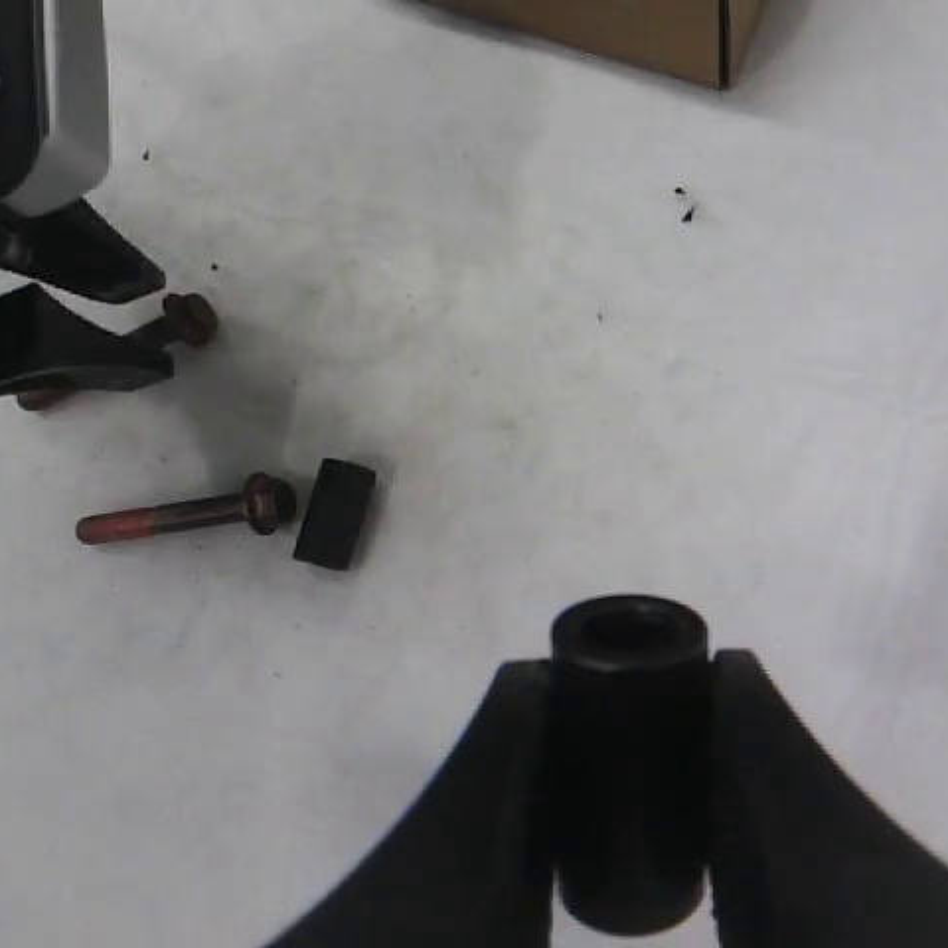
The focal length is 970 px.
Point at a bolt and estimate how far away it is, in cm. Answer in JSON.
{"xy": [263, 504], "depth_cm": 31.5}
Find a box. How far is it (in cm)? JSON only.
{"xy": [698, 40], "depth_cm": 32.3}
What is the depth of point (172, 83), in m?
0.376
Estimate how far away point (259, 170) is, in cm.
36.2
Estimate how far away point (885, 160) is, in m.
0.328
